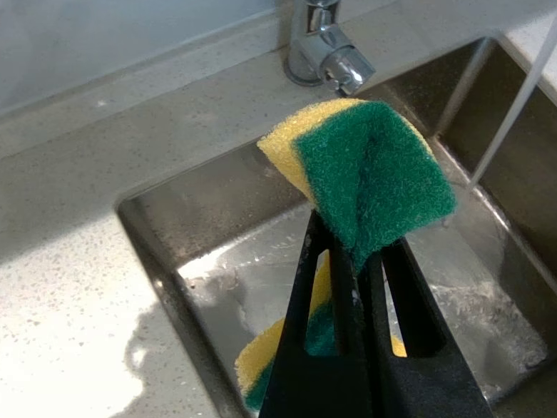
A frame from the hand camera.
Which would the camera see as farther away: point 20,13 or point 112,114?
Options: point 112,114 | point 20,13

point 112,114

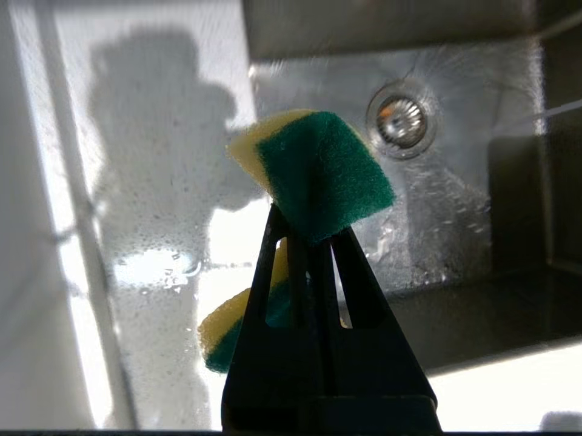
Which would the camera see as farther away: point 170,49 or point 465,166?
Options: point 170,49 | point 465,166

point 465,166

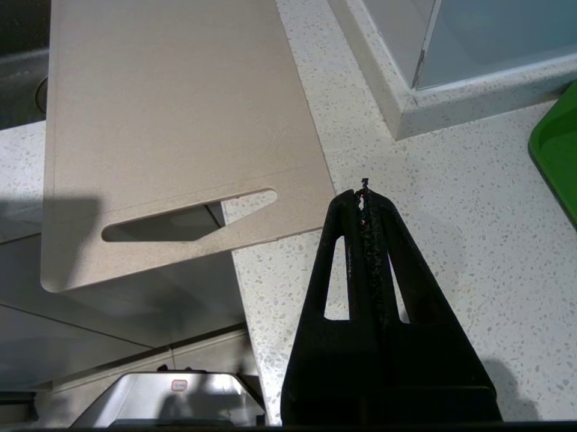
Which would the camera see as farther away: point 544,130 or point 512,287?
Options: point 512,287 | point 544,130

point 544,130

